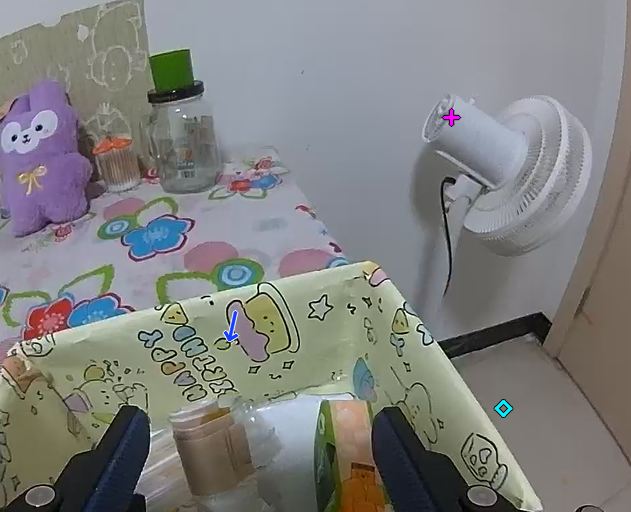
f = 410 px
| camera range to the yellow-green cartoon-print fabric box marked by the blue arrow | 19.6cm |
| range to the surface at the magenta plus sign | 55.5cm |
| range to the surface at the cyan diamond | 104.3cm |
